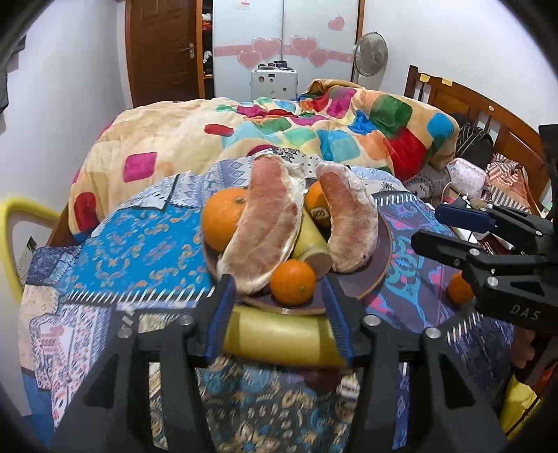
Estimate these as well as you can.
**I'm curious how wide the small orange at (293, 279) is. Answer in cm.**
3.2

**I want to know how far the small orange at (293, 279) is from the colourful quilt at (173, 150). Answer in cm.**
44.1

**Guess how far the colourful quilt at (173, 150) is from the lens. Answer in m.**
0.436

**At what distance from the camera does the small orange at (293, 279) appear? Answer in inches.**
5.8

